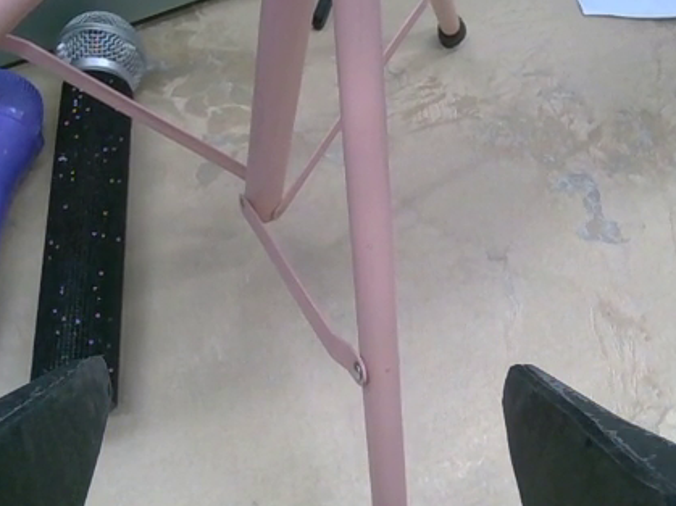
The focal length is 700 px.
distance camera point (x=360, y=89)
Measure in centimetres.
20.0
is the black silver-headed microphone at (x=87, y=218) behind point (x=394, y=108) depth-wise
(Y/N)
N
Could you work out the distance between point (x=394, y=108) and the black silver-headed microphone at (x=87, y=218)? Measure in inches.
8.4
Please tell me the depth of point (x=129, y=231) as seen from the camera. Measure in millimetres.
386
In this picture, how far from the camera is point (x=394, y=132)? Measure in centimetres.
45.4
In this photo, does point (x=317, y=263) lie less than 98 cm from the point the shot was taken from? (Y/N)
Y
